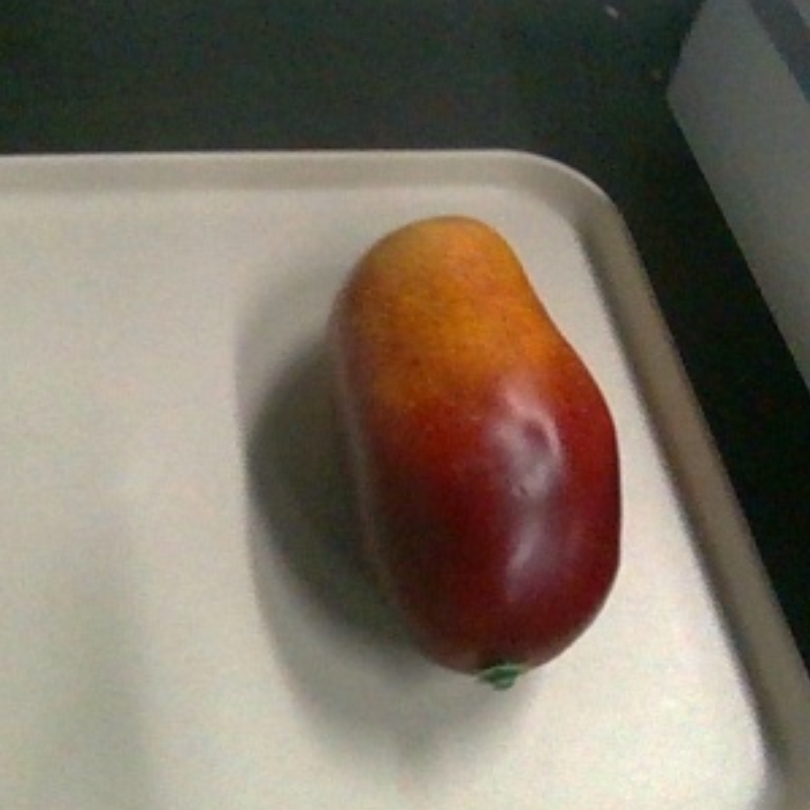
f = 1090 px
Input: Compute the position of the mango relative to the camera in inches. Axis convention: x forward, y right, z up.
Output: (8.7, 1.2, -0.3)
